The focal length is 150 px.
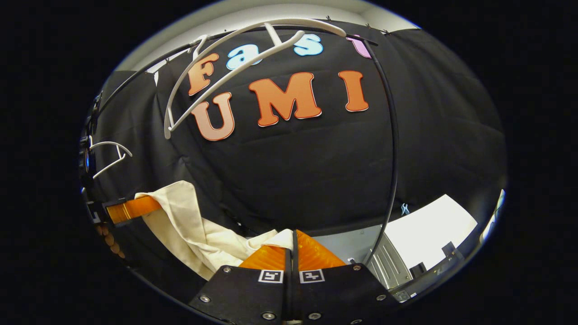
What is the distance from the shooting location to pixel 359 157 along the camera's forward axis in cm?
80.9

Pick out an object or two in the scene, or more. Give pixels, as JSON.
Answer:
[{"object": "cloth", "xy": [189, 221]}]

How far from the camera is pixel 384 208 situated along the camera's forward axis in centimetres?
98.0

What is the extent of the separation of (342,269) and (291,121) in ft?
2.529

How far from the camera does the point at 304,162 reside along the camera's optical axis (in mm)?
844

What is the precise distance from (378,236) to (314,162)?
22.88 inches

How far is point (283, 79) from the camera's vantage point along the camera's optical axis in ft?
2.144

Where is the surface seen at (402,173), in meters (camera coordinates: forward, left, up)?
(0.849, -0.857, -0.066)

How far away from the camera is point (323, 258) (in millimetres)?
83

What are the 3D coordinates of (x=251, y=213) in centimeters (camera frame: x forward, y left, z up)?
(106.7, 30.5, -42.8)

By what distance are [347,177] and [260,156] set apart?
56.4 cm

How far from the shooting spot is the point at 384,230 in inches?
18.50

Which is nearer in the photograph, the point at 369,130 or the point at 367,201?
the point at 369,130

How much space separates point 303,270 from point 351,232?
1.272 metres

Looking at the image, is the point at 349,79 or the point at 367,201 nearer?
the point at 349,79

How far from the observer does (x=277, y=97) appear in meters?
0.699

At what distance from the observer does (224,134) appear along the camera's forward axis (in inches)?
31.41

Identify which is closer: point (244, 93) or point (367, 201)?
point (244, 93)
